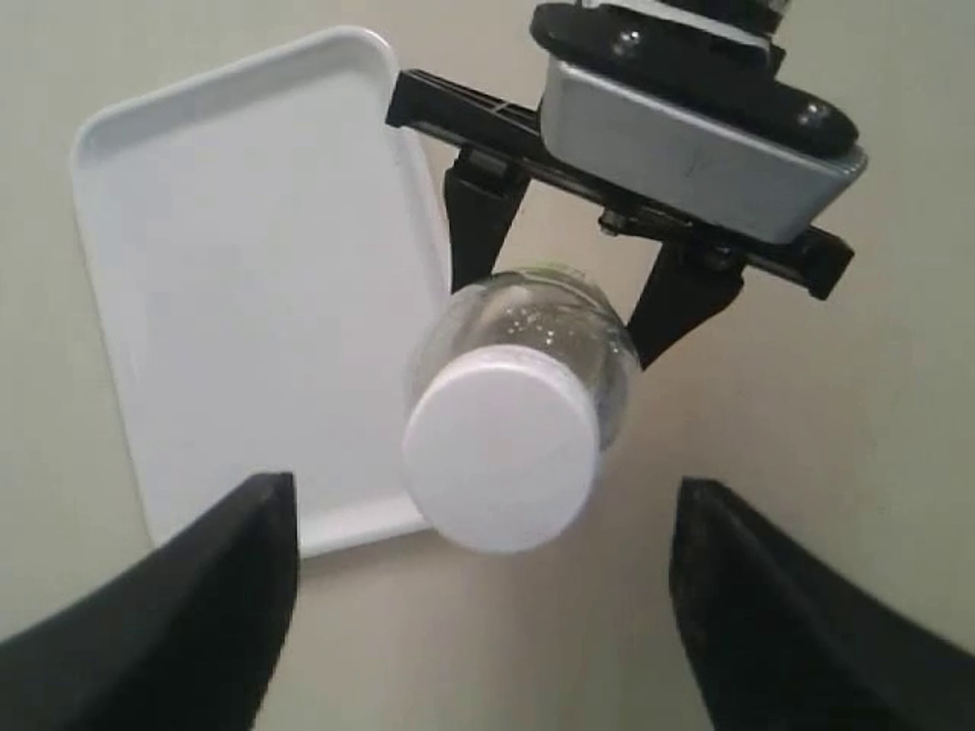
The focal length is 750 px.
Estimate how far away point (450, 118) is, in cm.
25.8
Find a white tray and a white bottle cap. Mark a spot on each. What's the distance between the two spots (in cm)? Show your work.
White tray: at (262, 227), depth ≈ 40.9 cm
White bottle cap: at (503, 430), depth ≈ 14.7 cm
Offset in the image plane ≈ 14.6 cm
Depth offset = 40.9 - 14.7 = 26.2 cm
Distance = √(offset in the image plane² + depth offset²) = √(14.6² + 26.2²) = 30.0 cm
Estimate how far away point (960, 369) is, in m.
0.35
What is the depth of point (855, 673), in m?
0.07
